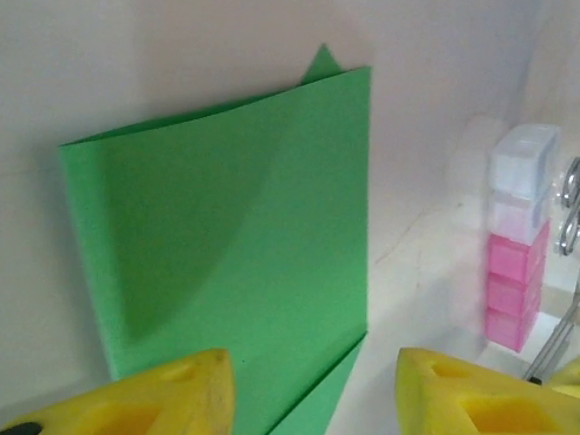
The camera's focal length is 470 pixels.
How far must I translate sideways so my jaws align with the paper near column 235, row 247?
Roughly 1.9 cm left for the paper near column 235, row 247.
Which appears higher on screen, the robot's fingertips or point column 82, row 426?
In the picture, the robot's fingertips appear higher than point column 82, row 426.
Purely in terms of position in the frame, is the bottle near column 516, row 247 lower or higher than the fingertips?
The bottle near column 516, row 247 is higher in the frame.
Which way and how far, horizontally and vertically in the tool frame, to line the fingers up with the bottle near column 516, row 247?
It's 11.4 cm right and 6.4 cm down in the gripper's frame.
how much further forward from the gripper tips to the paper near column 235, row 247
That'd be 2.9 cm.
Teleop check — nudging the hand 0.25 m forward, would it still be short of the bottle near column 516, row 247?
No
